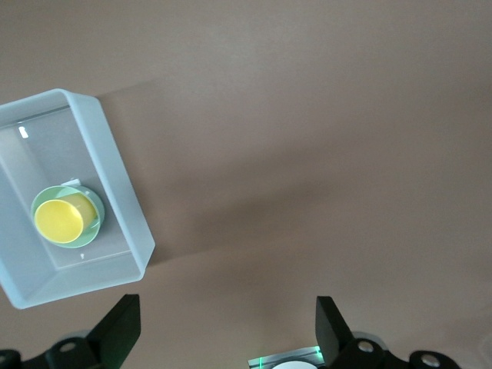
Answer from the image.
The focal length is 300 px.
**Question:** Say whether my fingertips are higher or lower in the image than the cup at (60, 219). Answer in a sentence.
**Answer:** In the image, the fingertips appear lower than the cup at (60, 219).

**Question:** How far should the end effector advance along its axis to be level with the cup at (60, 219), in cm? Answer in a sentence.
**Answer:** Along the tool axis, the cup at (60, 219) sits beyond the tool tip by 31.7 centimetres.

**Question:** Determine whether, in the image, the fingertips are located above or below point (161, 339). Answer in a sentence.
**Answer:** In the image, the fingertips are above point (161, 339).

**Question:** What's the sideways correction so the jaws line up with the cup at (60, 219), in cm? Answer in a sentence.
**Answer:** To be in line with the cup at (60, 219), the fingertips should slide 29.7 centimetres to the left.

